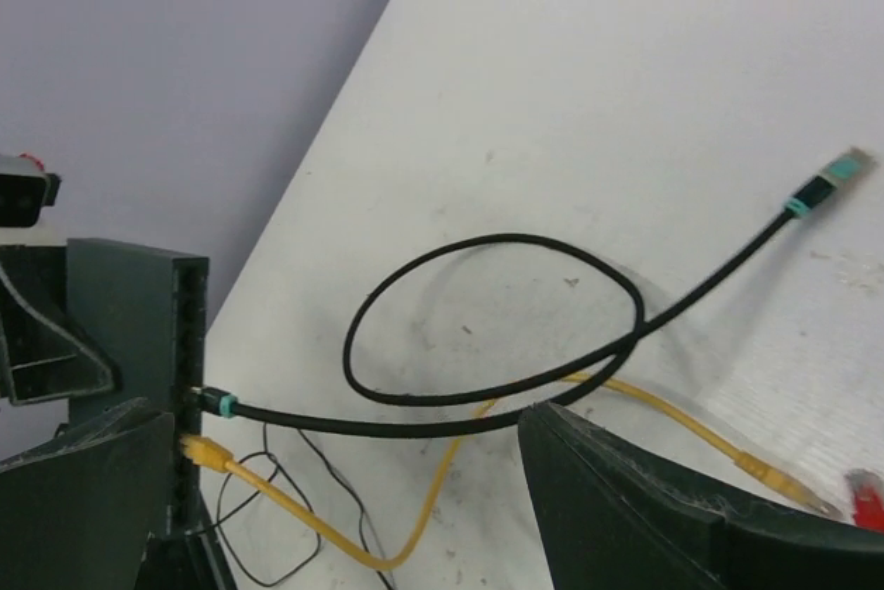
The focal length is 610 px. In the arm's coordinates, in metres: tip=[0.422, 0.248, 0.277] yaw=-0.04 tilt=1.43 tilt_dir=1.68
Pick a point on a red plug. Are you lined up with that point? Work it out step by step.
Red plug: pixel (870, 506)
Where the gripper would land if lowered straight down: (730, 541)
Offset right in the image: about 0.062 m
Offset up in the image: about 0.005 m
Image right, in the arm's axes = (cos(yaw), sin(yaw)) = (cos(-0.04), sin(-0.04)) = (0.999, -0.040)
Image up, in the arm's axes = (-sin(yaw), cos(yaw)) = (0.040, 0.999)
Move = offset right * image right + offset up * image up = 0.062 * (0.999, -0.040) + 0.005 * (0.040, 0.999) = (0.062, 0.003) m
New position = tip + move = (0.422, 0.248) + (0.062, 0.003) = (0.484, 0.251) m
Distance to move = sqrt(0.062^2 + 0.003^2) = 0.062 m
Lined up (within 0.02 m)? 0.062 >= 0.02, so no
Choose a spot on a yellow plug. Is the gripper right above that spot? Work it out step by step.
Yellow plug: pixel (203, 449)
Where the gripper would land if lowered straight down: (730, 541)
Offset right in the image: about -0.178 m
Offset up in the image: about 0.045 m
Image right, in the arm's axes = (cos(yaw), sin(yaw)) = (cos(-0.04), sin(-0.04)) = (0.999, -0.040)
Image up, in the arm's axes = (-sin(yaw), cos(yaw)) = (0.040, 0.999)
Move = offset right * image right + offset up * image up = -0.178 * (0.999, -0.040) + 0.045 * (0.040, 0.999) = (-0.176, 0.052) m
New position = tip + move = (0.422, 0.248) + (-0.176, 0.052) = (0.246, 0.300) m
Distance to move = sqrt((-0.176)^2 + 0.052^2) = 0.184 m
Lined up (within 0.02 m)? 0.184 >= 0.02, so no
